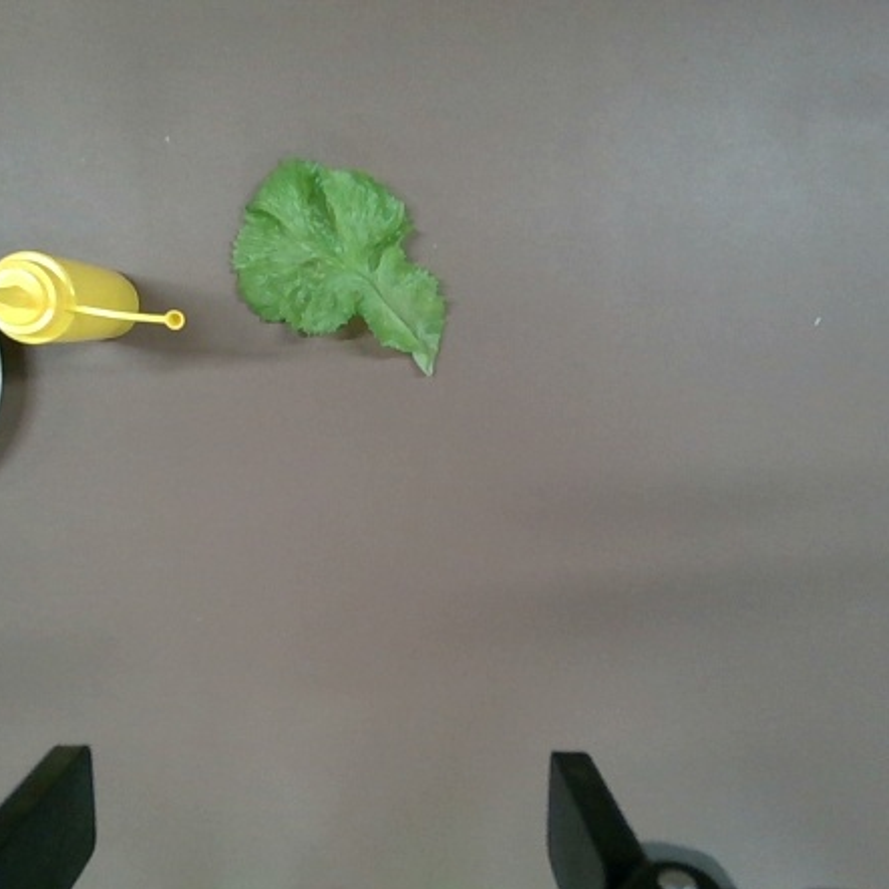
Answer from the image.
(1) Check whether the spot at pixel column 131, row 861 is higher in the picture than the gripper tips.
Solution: No.
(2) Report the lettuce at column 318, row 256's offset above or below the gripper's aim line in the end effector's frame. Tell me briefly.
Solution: Shift 173 millimeters up.
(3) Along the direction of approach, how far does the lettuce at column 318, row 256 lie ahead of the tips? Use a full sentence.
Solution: Ignoring sideways offset, the lettuce at column 318, row 256 is ahead of the fingertips along the gripper's pointing direction by 390 millimeters.
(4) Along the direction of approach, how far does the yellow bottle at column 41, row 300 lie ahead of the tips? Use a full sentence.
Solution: Ignoring sideways offset, the yellow bottle at column 41, row 300 is ahead of the fingertips along the gripper's pointing direction by 251 millimeters.
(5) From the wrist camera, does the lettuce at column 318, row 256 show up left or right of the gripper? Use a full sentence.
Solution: Measured against the claw, the lettuce at column 318, row 256 lies left.
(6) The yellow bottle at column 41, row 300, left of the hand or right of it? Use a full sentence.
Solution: Compared with the jaws, the yellow bottle at column 41, row 300 is off to the left.
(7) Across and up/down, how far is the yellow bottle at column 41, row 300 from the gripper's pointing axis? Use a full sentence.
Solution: The gripper should go 160 millimeters to the left and 127 millimeters up.
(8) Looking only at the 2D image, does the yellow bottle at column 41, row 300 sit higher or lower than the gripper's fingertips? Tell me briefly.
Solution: In the 2D image, the yellow bottle at column 41, row 300 appears higher than the gripper's fingertips.
